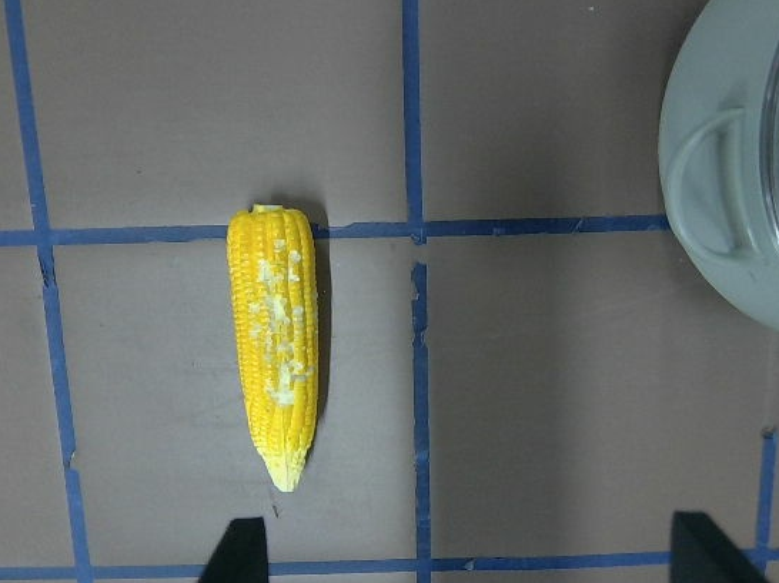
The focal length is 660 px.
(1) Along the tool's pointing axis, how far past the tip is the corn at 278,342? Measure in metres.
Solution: 0.234
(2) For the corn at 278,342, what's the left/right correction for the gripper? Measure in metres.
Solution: 0.093 left
